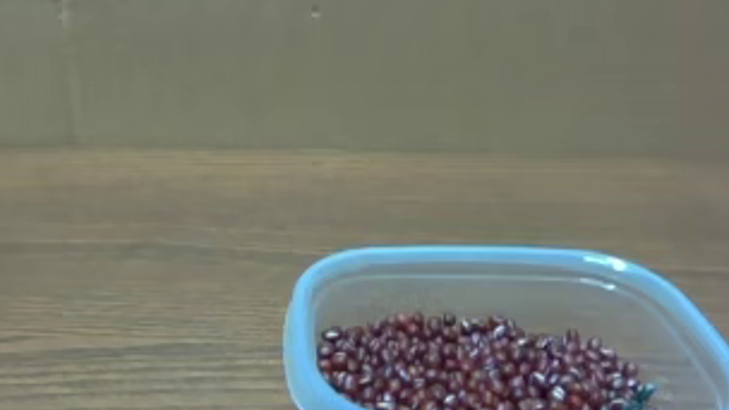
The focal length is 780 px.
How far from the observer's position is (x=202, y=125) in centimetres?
61.6

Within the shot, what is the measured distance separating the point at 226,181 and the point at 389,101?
0.475 feet

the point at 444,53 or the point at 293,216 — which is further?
the point at 444,53

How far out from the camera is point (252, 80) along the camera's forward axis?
602mm

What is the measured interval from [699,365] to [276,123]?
1.240ft

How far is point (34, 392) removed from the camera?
0.355m

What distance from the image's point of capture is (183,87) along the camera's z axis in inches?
23.57

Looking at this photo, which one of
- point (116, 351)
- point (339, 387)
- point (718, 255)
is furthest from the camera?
point (718, 255)

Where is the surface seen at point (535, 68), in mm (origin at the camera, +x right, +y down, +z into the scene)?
(126, -104, 623)

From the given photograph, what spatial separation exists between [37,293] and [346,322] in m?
0.194

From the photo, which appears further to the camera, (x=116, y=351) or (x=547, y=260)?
(x=116, y=351)

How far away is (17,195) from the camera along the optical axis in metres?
0.529

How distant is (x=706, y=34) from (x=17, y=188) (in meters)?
0.519

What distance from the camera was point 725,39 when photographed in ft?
2.062

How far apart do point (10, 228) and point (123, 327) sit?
5.62 inches

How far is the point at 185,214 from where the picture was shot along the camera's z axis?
1.713ft

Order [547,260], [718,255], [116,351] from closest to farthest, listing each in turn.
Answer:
1. [547,260]
2. [116,351]
3. [718,255]

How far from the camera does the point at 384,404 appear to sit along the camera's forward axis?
1.015 feet

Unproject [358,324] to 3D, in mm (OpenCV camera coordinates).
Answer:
(-4, 52, 350)

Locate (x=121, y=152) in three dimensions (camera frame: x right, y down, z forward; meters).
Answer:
(-0.196, -0.042, 0.604)

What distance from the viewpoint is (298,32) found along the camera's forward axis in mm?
589

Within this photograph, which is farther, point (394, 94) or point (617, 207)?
point (394, 94)

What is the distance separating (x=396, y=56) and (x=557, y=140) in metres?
0.147
